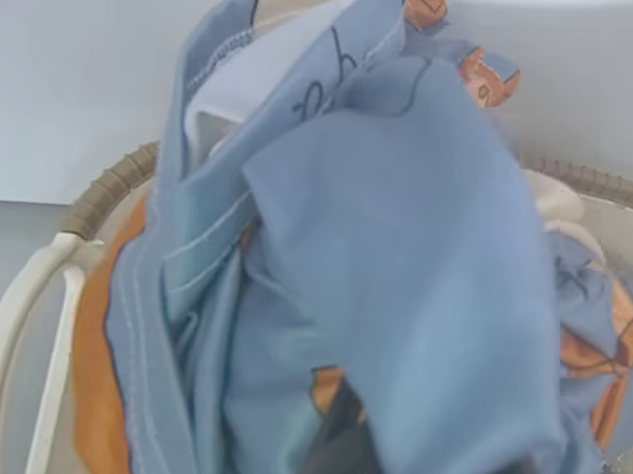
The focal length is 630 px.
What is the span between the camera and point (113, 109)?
0.268m

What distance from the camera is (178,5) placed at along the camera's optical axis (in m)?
0.204

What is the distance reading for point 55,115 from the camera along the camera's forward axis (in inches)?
10.84

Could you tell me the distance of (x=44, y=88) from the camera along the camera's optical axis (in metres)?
0.256

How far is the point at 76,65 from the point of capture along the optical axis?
0.786 ft

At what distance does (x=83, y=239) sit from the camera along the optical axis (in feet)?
0.839

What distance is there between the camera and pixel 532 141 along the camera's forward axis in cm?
27.1

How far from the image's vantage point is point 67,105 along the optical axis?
0.875 feet

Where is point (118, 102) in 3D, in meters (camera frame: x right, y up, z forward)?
(-0.076, 0.052, 0.262)

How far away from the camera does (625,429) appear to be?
256 mm

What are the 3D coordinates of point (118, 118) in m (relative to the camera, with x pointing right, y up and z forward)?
(-0.079, 0.049, 0.274)
